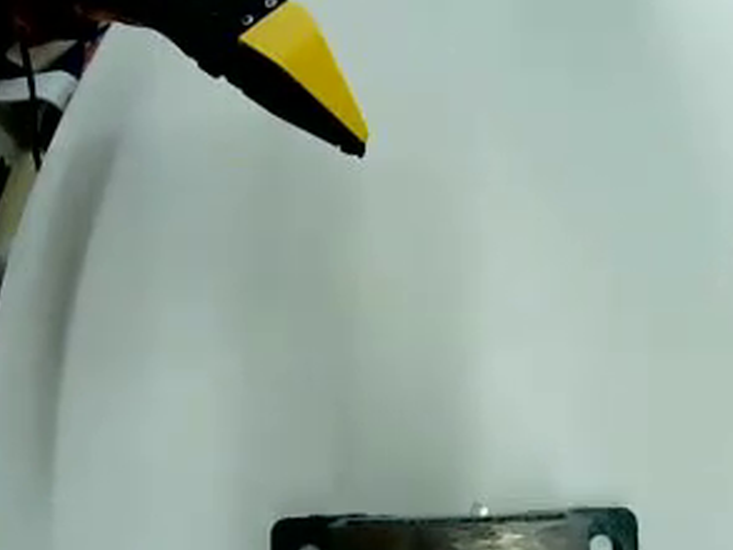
The camera's distance to pixel (476, 93) comes out to 27 cm.
Pixel (126, 411) lies at roughly 21 cm from the camera.
The camera sees pixel (123, 81) at a depth of 32 cm.
In this image, the depth of pixel (479, 363) is roughly 20 cm.
Pixel (661, 46) is at a depth of 28 cm.
